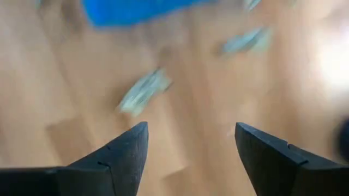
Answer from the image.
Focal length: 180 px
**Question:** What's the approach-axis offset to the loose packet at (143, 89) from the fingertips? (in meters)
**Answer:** 0.092 m

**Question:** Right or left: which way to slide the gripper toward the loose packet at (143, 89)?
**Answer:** Left

